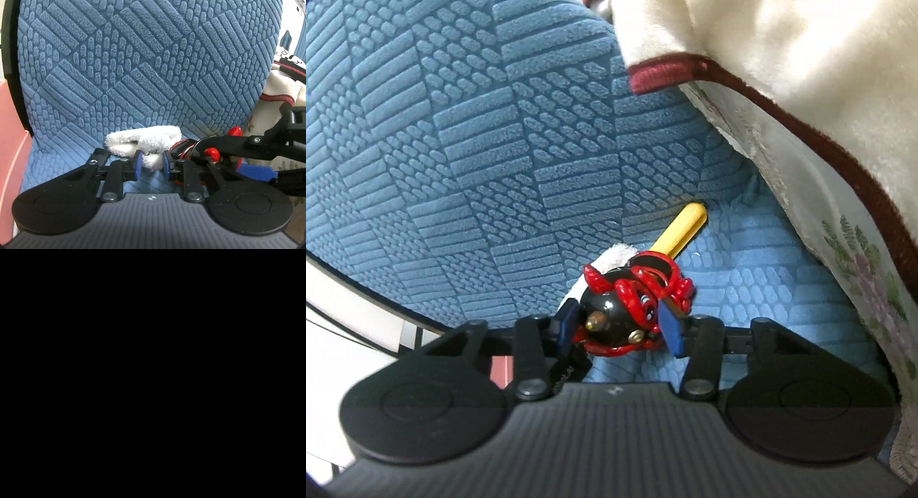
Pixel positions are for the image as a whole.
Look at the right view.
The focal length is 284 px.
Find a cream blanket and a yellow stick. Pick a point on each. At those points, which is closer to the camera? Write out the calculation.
Cream blanket: at (803, 96), depth ≈ 5.4 cm
Yellow stick: at (683, 228), depth ≈ 21.1 cm
Comparison: 5.4 < 21.1
Closer: cream blanket
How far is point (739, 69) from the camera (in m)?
0.081
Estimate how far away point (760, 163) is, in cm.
14.0
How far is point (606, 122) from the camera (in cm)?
16.2
